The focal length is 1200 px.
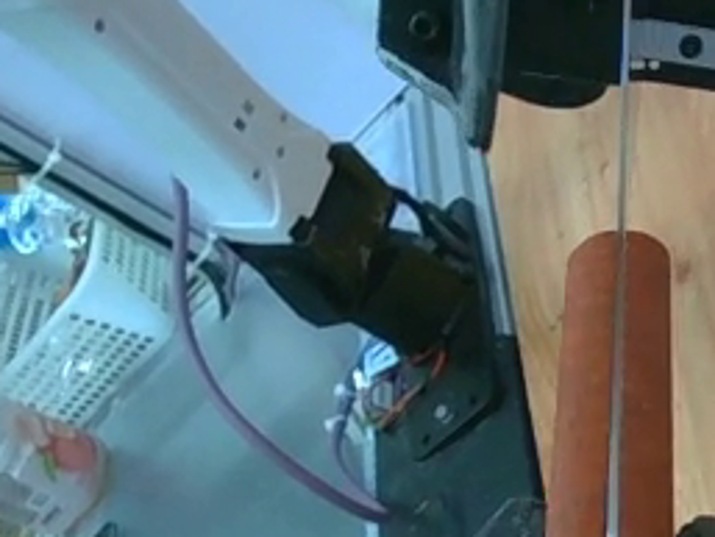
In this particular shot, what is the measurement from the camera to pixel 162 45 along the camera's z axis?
585mm

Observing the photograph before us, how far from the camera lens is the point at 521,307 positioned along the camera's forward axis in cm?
71.5

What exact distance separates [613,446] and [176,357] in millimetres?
998

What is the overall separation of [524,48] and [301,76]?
74.1 cm

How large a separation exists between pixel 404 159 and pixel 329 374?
7.28 inches

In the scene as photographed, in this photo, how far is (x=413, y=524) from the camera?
0.68 metres

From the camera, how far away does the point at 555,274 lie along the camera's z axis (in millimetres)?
700

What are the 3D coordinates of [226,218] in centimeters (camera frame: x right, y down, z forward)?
(-6.3, -2.4, 66.0)

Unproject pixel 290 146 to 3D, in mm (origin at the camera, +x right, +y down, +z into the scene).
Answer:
(-30, -61, 649)

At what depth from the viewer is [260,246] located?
67.3cm

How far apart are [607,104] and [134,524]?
51.4 centimetres

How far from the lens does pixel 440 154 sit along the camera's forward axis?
903 millimetres

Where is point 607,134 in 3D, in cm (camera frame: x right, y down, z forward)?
(15.3, -8.3, 73.3)

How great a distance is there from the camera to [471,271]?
75.6cm

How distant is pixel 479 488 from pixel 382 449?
0.374 feet

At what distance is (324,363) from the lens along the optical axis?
2.897 ft

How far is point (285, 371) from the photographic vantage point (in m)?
0.93
